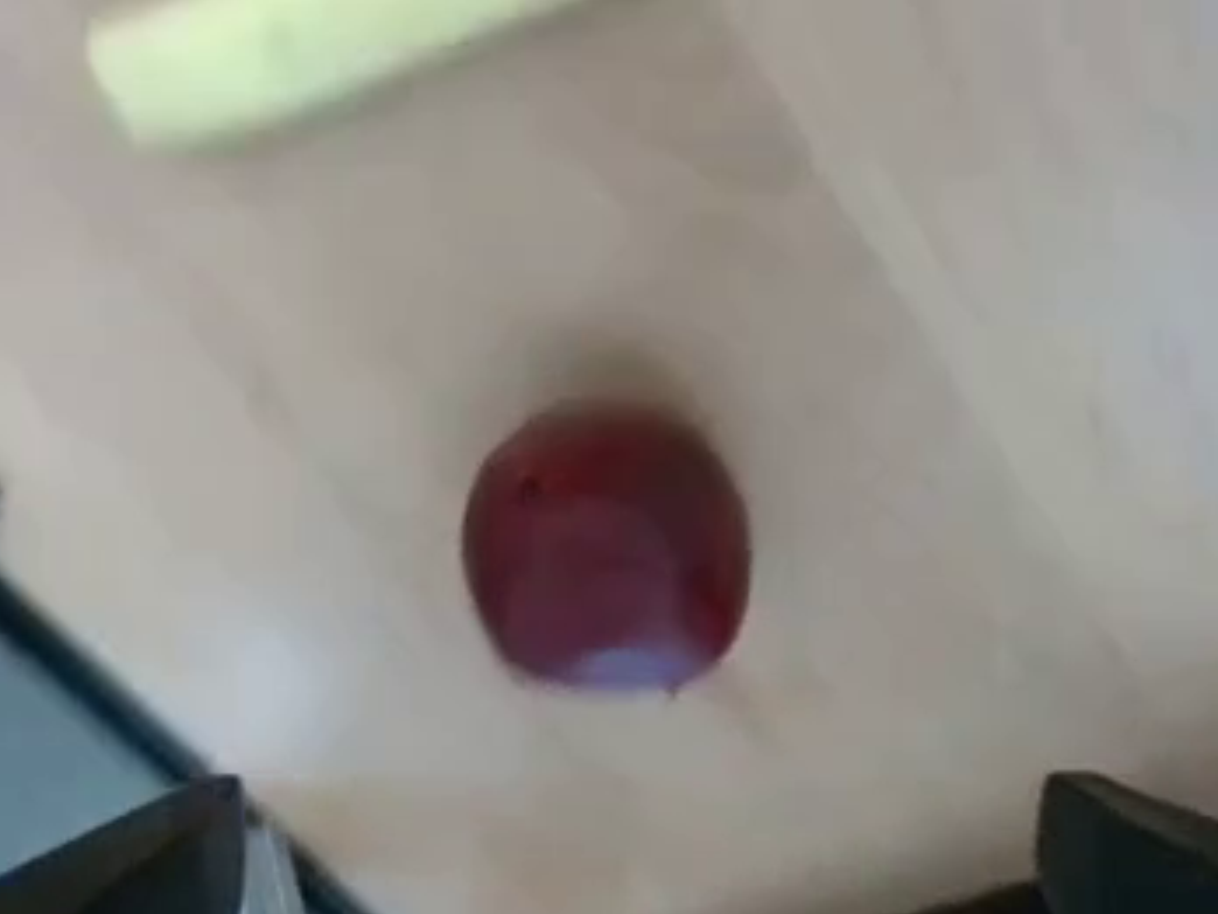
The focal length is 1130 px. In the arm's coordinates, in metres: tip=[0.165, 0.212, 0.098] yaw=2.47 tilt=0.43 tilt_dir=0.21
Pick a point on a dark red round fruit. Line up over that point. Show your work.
Dark red round fruit: at (607, 530)
Where the gripper would land: (761, 386)
Offset right in the image ≈ -0.017 m
Offset up in the image ≈ -0.009 m
Image right, in the arm's axes = (cos(yaw), sin(yaw)) = (cos(2.47), sin(2.47)) = (-0.783, 0.622)
Image up, in the arm's axes = (-sin(yaw), cos(yaw)) = (-0.622, -0.783)
Move = offset right · image right + offset up · image up = -0.017 · (-0.783, 0.622) + (-0.009) · (-0.622, -0.783) = (0.019, -0.004) m
New position = tip + move = (0.165, 0.212) + (0.019, -0.004) = (0.184, 0.208) m
Distance to move = √(0.019² + (-0.004)²) = 0.019 m
Already lined up (within 0.02 m)? 0.019 < 0.02, so yes
